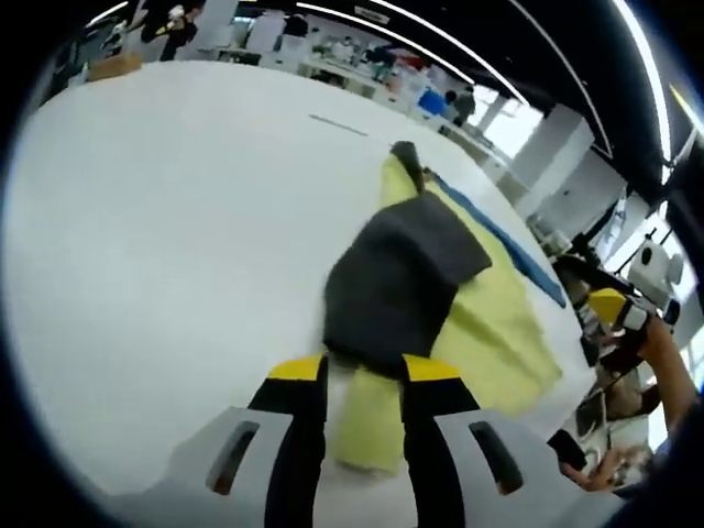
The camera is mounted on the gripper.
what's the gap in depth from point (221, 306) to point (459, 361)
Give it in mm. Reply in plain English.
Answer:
Just about 47 mm.
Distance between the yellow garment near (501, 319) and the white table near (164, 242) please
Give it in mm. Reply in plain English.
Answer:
~334 mm
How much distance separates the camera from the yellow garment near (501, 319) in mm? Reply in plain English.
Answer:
Approximately 228 mm.
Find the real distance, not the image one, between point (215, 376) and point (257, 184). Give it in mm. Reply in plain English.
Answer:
Estimated: 180 mm.
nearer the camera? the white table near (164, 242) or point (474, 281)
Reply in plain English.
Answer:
Closer: the white table near (164, 242)
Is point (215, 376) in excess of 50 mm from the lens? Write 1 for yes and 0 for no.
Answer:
1
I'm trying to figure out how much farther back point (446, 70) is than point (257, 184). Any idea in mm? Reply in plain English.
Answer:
3967 mm behind.
